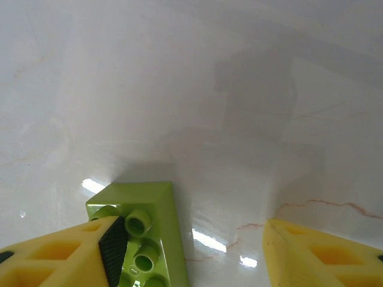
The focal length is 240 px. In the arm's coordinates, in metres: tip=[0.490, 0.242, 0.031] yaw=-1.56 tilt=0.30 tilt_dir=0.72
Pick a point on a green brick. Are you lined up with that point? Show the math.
Green brick: pixel (144, 234)
Spot straight below the gripper: (198, 213)
Error right in the image ≈ -0.016 m
Error up in the image ≈ 0.002 m
Image right, in the arm's axes = (cos(yaw), sin(yaw)) = (cos(-1.56), sin(-1.56)) = (0.011, -1.000)
Image up, in the arm's axes = (-sin(yaw), cos(yaw)) = (1.000, 0.011)
Move = error right * image right + error up * image up = -0.016 * (0.011, -1.000) + 0.002 * (1.000, 0.011) = (0.002, 0.016) m
New position = tip + move = (0.490, 0.242) + (0.002, 0.016) = (0.492, 0.258) m
Length of the move = sqrt(0.002^2 + 0.016^2) = 0.016 m
Lined up (within 0.02 m)? 0.016 < 0.02, so yes
